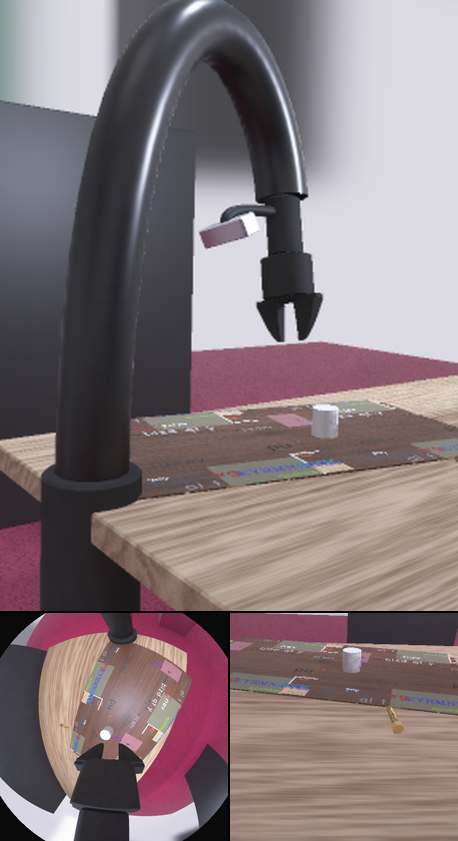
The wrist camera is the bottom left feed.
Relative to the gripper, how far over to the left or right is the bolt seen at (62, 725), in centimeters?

21 cm to the left, approximately.

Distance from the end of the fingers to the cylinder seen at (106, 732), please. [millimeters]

88 mm in a straight line.

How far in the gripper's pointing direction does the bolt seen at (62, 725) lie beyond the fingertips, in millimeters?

Estimated 149 mm.

